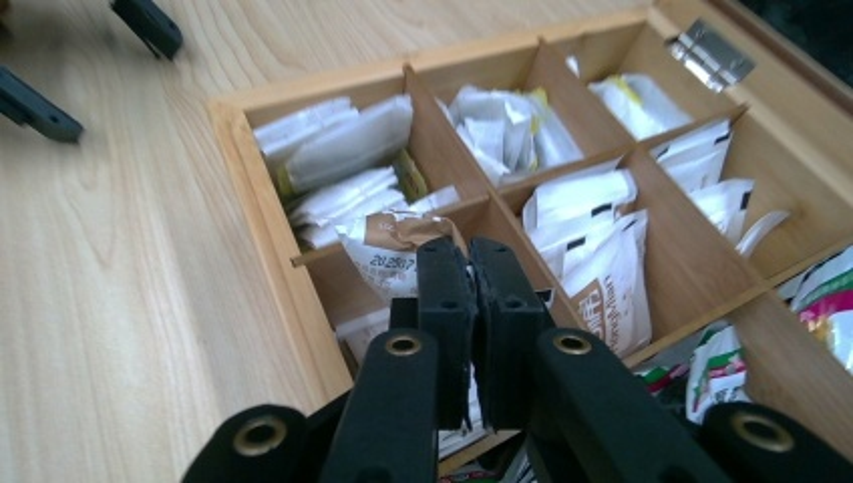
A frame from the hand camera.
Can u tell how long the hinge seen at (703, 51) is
around 3.8 cm

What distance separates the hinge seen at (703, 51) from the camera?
around 21.7 cm

